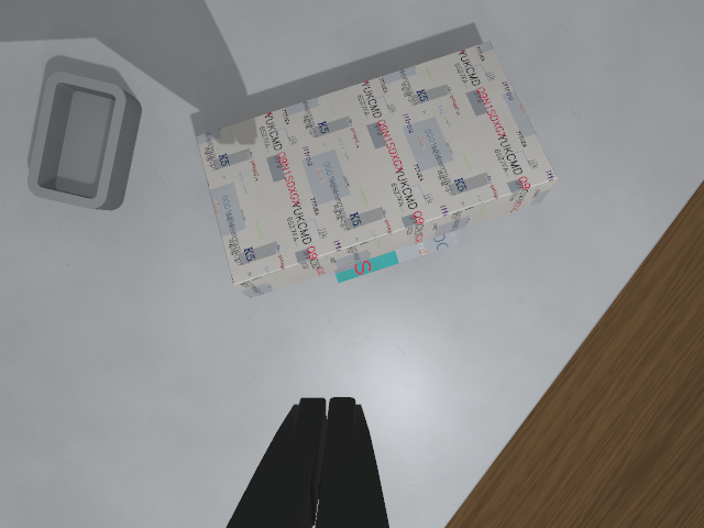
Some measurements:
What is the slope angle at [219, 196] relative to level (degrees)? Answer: 21 deg
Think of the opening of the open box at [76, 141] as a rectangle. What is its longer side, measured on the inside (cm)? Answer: 6.1 cm
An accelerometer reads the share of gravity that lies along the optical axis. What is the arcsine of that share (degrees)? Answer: 86 deg
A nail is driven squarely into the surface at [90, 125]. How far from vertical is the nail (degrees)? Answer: 0 deg
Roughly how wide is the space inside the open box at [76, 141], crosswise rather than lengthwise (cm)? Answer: 3.4 cm
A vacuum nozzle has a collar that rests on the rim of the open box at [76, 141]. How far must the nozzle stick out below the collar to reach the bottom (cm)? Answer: 1.9 cm
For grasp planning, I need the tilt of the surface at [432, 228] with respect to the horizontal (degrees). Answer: 68 deg
